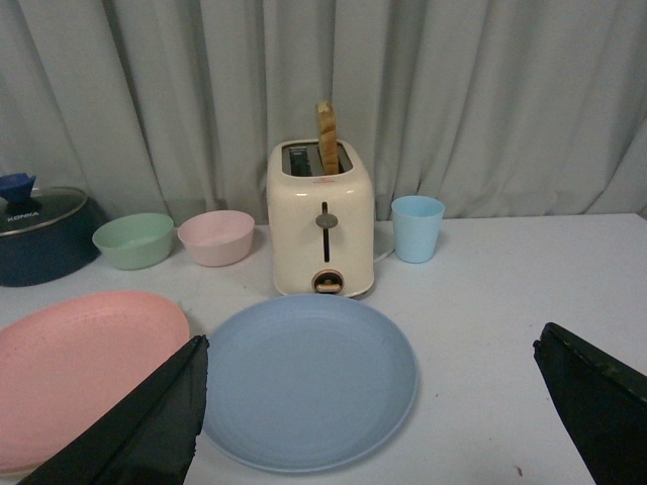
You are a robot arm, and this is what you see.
From the camera's viewpoint, the farther of the spot at (527, 225) and the spot at (419, 219) is the spot at (527, 225).
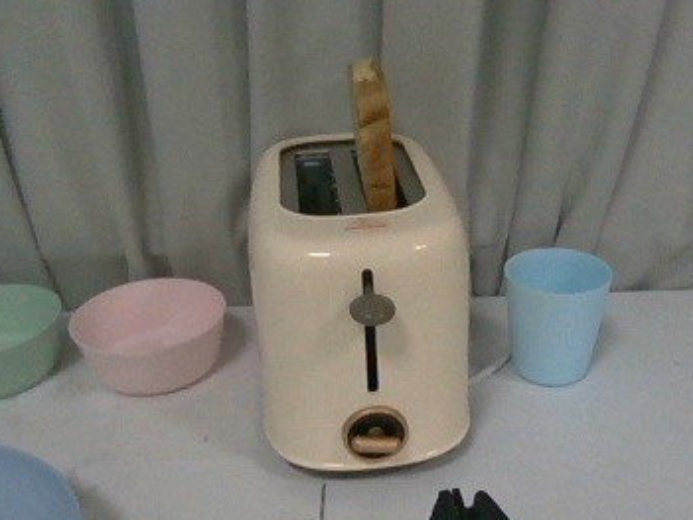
From the camera's viewpoint, the farther of the spot at (607, 89) and the spot at (387, 258) is the spot at (607, 89).
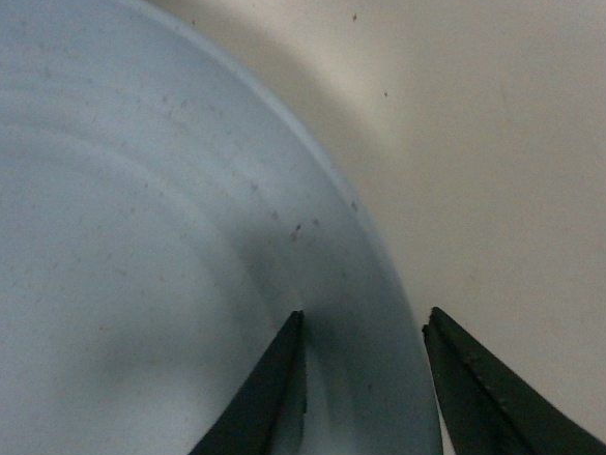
From the camera's viewpoint, the farther of the spot at (530, 453) and the spot at (424, 17) is the spot at (424, 17).
